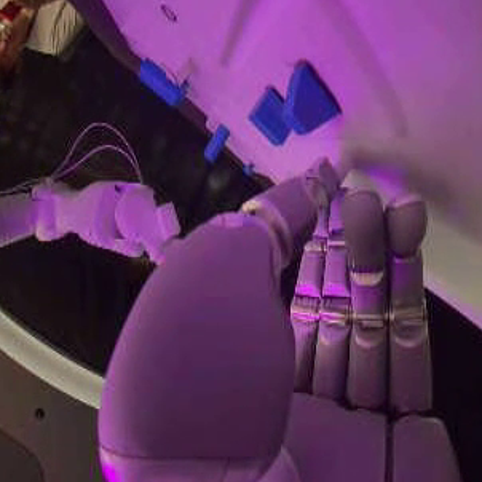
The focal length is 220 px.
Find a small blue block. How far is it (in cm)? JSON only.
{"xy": [308, 104], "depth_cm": 7.3}
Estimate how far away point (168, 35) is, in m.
0.12
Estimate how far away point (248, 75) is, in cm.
11.0
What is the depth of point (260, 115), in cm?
10.0
